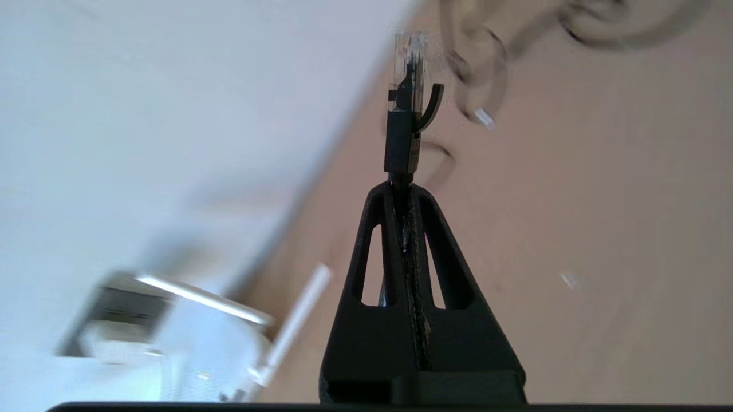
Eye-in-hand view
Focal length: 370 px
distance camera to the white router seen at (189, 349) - 0.51 m.
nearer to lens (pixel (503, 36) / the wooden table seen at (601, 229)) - The wooden table seen at (601, 229).
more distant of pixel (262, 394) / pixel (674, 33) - Pixel (262, 394).
